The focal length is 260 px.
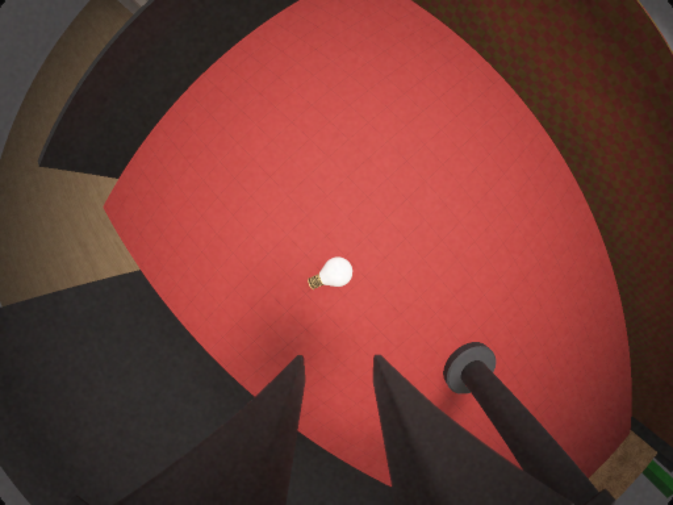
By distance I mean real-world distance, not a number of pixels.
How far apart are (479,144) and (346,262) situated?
0.264 m

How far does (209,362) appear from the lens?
669 millimetres

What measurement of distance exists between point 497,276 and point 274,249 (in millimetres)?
332

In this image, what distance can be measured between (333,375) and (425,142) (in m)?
0.365

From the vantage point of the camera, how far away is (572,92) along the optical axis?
0.247 m

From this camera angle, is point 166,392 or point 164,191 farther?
point 166,392

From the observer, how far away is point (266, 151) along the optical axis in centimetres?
33.2

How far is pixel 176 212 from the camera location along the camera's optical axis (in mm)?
344

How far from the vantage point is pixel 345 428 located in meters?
0.373

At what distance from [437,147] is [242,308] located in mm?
361

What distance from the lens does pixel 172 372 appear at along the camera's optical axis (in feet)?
1.720

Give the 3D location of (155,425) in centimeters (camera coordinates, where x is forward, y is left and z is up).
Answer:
(36.9, 38.6, -36.9)

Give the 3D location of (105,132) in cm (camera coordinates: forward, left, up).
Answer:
(33.3, 46.4, 24.2)

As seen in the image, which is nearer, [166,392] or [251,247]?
[251,247]

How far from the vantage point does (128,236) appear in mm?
351

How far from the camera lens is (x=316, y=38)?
310 mm
